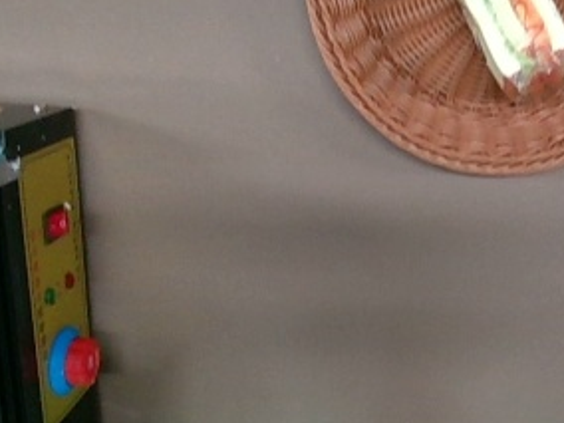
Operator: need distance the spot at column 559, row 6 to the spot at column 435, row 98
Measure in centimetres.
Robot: Roughly 11.8cm in a straight line.
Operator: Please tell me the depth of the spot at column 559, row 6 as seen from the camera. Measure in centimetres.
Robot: The camera is 57.8cm from the spot at column 559, row 6.
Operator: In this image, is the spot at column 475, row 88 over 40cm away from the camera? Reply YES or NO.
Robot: YES.
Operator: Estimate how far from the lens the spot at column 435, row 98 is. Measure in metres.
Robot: The spot at column 435, row 98 sits about 0.618m away.
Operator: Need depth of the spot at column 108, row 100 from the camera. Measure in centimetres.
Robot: Somewhere near 68.2cm.
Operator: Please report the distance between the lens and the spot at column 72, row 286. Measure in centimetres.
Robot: 67.5cm from the camera.
